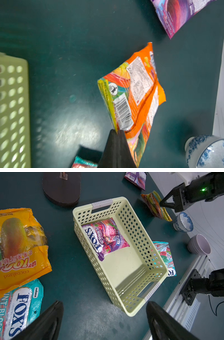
how much distance between gripper fingers and the yellow bag located at (8, 245)
Tell me briefly.
I estimate 23.5 centimeters.

The teal mint bag located at (15, 310): left or right of the hand? Tell me briefly.
Left!

remaining TCP advance to the teal mint bag located at (15, 310)? Tell me briefly.
6.1 centimeters ahead.

For the hand to aim right at the teal mint bag located at (15, 310), up or down according to its camera? Tell me briefly.
Nudge it down.

